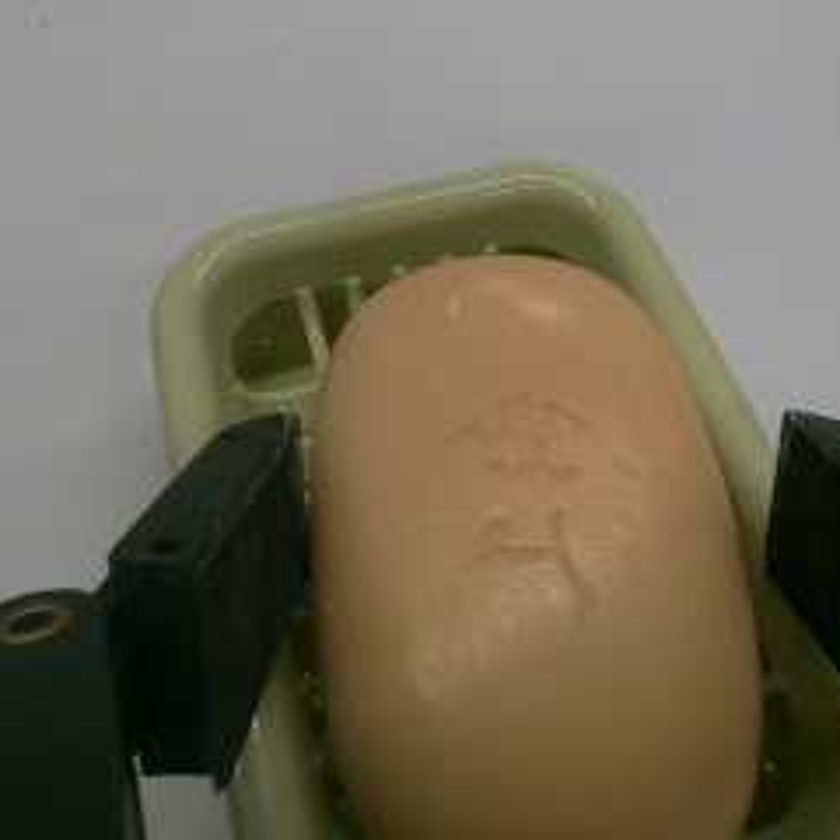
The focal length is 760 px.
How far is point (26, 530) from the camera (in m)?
0.14
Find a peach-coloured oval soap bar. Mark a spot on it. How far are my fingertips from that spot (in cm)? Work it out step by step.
Where the fingertips would meet: at (523, 470), depth: about 11.4 cm
Peach-coloured oval soap bar: at (537, 649), depth: about 7.3 cm
Forward = object depth - fingertip depth = 7.3 - 11.4 = -4.1 cm
Right of the fingertips: about -0.2 cm
Down from the fingertips: about 1.4 cm
Straight-line distance = sqrt(forward^2 + right^2 + down^2) = sqrt((-4.1)^2 + (-0.2)^2 + 1.4^2) = 4.3 cm
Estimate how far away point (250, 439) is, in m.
0.09
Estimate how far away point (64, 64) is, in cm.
19.0
